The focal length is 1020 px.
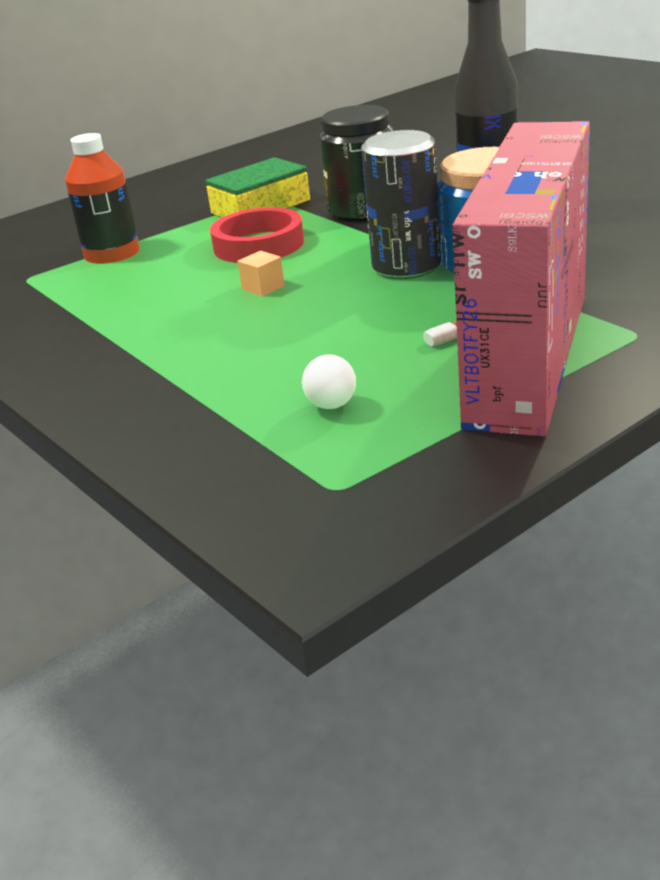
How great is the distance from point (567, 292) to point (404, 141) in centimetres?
24.6

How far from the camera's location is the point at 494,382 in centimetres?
68.6

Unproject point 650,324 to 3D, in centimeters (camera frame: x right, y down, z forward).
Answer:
(25.9, -9.3, 82.3)

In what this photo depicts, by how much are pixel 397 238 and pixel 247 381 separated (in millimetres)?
219

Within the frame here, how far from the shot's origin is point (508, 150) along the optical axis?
751 millimetres

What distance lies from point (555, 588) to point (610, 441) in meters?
0.933

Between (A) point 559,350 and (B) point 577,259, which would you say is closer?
(A) point 559,350

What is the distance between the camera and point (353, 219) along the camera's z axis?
42.98 inches

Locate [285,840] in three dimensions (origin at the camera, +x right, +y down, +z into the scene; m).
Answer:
(-0.054, 0.488, 1.240)

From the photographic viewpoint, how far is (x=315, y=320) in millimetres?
894

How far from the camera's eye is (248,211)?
3.556 ft

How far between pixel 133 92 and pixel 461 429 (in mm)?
825

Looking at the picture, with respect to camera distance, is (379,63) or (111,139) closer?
(111,139)

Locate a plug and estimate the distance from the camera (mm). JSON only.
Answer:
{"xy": [441, 334], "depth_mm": 822}

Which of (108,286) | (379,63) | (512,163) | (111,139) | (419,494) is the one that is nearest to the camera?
(419,494)

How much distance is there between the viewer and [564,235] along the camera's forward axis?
0.698 meters

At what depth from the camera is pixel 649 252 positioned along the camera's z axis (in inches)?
37.22

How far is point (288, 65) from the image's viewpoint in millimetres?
1455

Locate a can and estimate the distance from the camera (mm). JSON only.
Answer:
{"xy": [402, 203], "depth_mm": 907}
